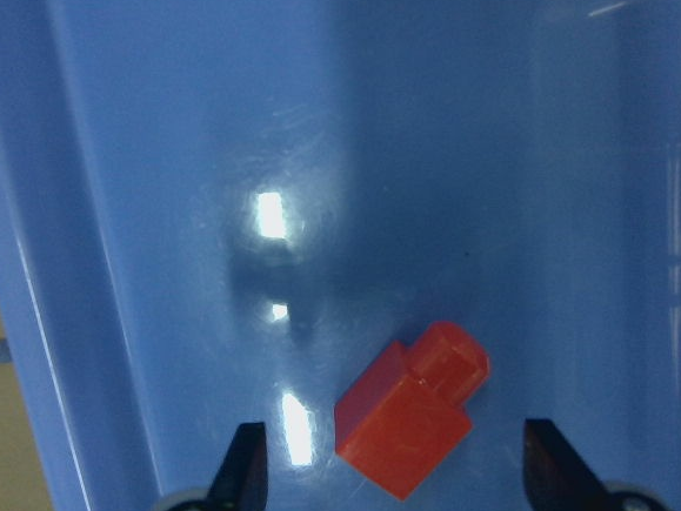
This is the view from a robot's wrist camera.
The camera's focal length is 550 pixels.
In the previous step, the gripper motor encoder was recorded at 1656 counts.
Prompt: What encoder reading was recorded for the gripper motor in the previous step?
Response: 1656 counts

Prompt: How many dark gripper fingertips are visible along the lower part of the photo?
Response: Two

Prompt: So how far away from us is point (425, 228) in this picture?
Response: Approximately 20.1cm.

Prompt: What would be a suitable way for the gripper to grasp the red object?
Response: Grip its opposite flat sides

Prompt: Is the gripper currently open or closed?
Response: The gripper is open.

Prompt: From point (531, 294), how far is the blue tray seen at (148, 199)?
Response: ~14.6cm

Prompt: What's the range from the camera to the blue tray seen at (148, 199)?
Response: It's roughly 19.8cm from the lens.

